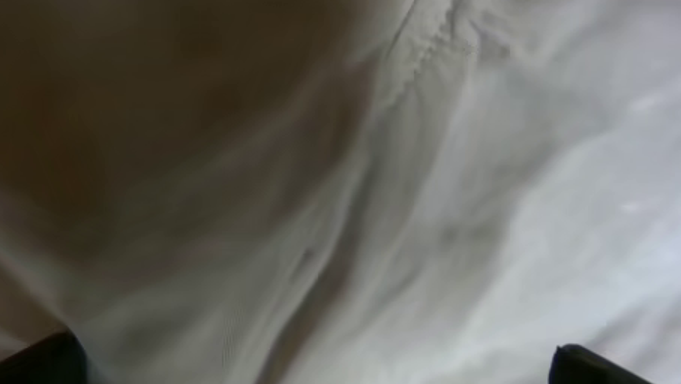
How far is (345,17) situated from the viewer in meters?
0.10

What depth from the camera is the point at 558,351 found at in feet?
0.31

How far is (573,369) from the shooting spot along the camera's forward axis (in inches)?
3.50

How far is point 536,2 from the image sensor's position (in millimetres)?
111

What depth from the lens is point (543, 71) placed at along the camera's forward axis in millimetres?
120

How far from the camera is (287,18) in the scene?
97 millimetres

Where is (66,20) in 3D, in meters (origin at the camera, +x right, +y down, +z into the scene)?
(-0.051, -0.032, 0.088)

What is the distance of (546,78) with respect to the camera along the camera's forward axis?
12.1cm

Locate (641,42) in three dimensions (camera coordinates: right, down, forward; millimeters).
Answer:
(74, -37, 121)

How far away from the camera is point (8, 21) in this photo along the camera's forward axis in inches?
3.39

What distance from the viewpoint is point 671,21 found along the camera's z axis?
0.12 m

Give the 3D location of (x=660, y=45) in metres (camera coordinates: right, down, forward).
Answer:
(0.079, -0.036, 0.123)
